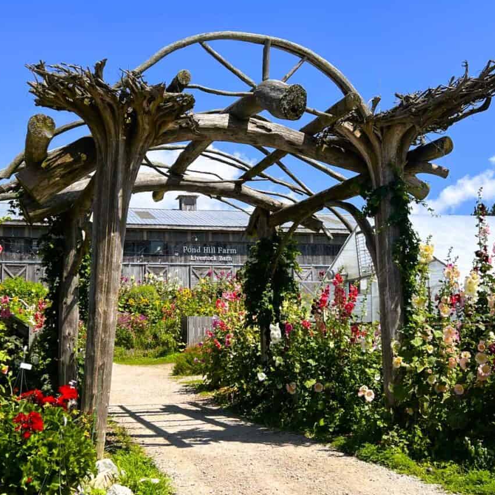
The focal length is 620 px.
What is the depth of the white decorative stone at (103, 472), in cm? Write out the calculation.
Endpoints: (104, 458), (104, 489)
True span ≈ 22.2 cm
Span in the image = 489 − 458 = 31 px
Depth = focal length × true span / span in the image = 620 × 22.2 / 31 = 444.0 cm
